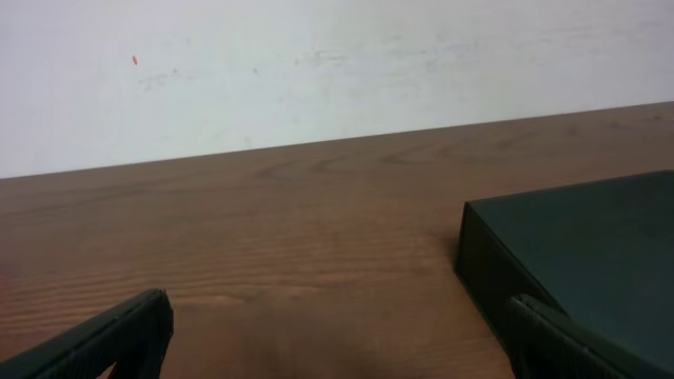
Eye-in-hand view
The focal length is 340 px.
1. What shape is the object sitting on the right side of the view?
It is a rectangular box shape with a flat top.
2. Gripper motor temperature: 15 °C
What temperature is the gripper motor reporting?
The gripper motor is reporting 15 °C.
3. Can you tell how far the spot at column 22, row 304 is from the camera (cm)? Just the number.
33.0
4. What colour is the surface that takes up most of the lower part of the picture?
It is brown with a wood grain.
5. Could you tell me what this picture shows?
A dark, boxy object rests on a brown wood-grain surface in front of a white wall-like area, with the black tips of a gripper at the bottom edge.
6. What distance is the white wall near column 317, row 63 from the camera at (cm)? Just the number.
54.3
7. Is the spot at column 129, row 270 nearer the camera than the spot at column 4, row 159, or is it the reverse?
spot at column 129, row 270
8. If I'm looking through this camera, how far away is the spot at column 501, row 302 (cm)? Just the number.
25.4
